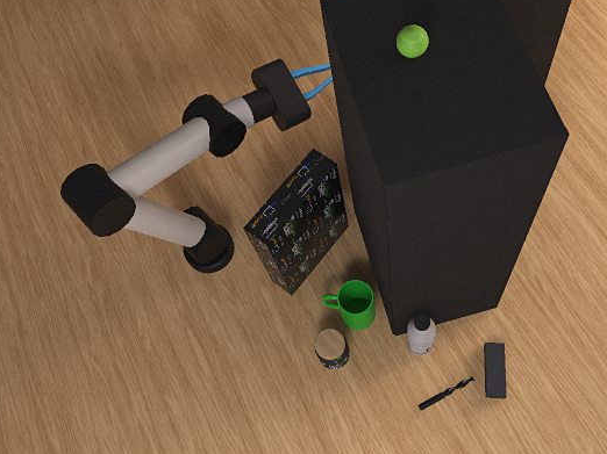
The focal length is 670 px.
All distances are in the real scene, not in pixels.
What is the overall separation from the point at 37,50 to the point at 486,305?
53.97 inches

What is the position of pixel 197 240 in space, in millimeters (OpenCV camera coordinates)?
(-219, 28, 1378)

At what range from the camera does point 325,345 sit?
129.7 centimetres

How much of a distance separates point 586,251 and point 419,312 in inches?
16.32

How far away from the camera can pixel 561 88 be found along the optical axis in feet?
5.131

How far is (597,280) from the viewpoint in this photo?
1.370 meters

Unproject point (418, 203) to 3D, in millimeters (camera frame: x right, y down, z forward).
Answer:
(143, -29, 828)

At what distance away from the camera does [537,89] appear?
0.788m

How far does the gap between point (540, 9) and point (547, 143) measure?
1.704 ft

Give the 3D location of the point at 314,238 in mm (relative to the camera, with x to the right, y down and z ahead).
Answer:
(23, 24, 1361)

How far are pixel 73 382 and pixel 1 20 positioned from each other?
43.24 inches

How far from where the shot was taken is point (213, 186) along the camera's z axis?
158.7 cm

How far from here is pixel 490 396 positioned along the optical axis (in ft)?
4.238

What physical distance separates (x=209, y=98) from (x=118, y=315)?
21.39 inches

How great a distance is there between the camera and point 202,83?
67.55 inches

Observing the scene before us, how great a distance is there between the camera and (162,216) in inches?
48.91

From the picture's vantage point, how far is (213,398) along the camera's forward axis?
1383 millimetres
